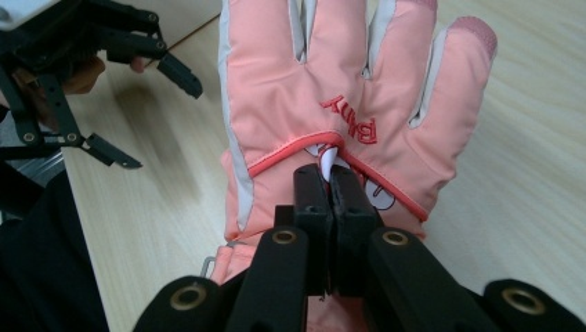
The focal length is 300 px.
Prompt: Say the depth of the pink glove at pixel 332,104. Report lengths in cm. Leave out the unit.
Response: 10.5

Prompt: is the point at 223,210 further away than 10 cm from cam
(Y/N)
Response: Y.

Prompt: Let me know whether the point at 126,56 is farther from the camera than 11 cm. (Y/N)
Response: Y.

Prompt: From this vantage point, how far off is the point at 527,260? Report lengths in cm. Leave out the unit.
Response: 18.1

